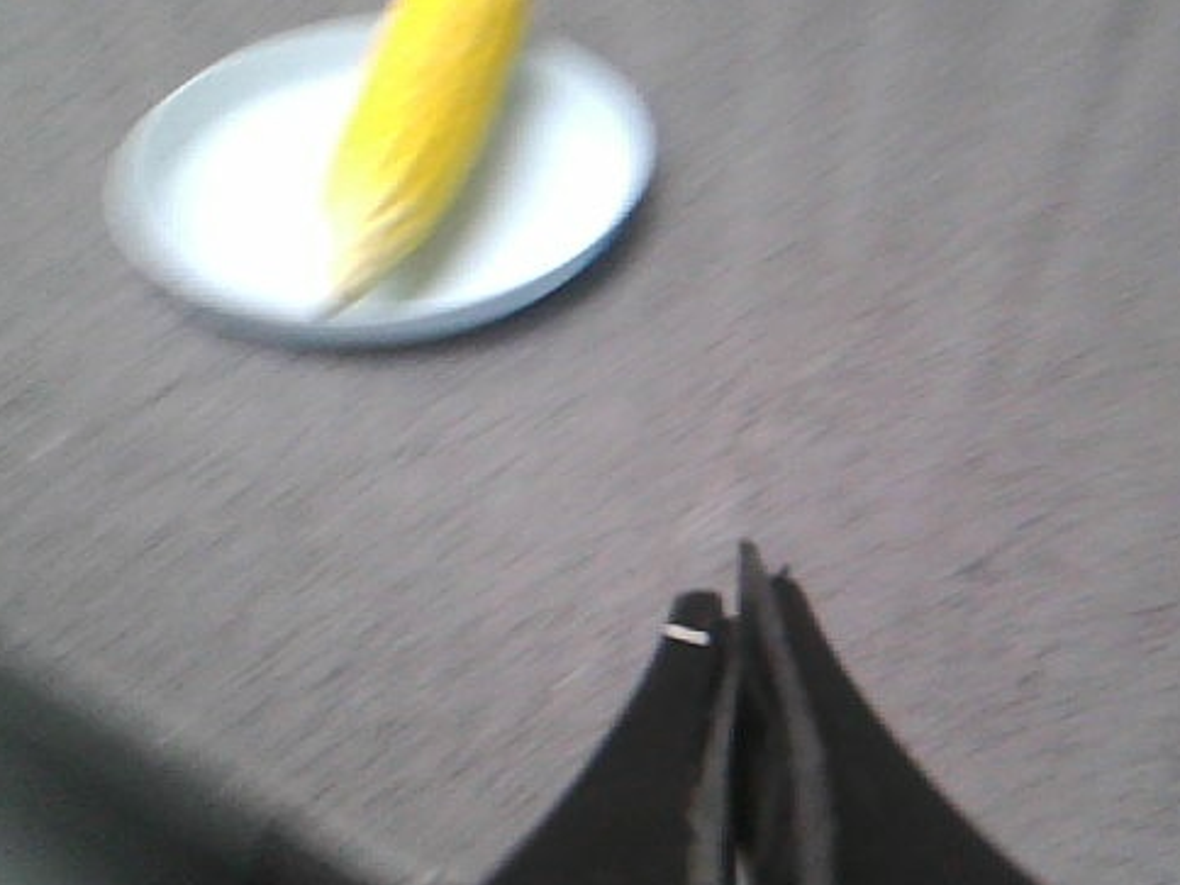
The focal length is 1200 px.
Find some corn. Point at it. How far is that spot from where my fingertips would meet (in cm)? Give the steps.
Where the fingertips would meet: pixel (751, 679), depth ≈ 11.7 cm
Corn: pixel (430, 103), depth ≈ 42.5 cm
Ahead = object depth - fingertip depth = 42.5 - 11.7 = 30.8 cm
Right of the fingertips ≈ -10.6 cm
Down from the fingertips ≈ -11.9 cm
Distance = sqrt(ahead^2 + right^2 + down^2) = sqrt(30.8^2 + (-10.6)^2 + (-11.9)^2) = 34.7 cm
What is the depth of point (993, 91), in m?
0.56
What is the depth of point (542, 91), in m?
0.51
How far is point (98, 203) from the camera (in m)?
0.45
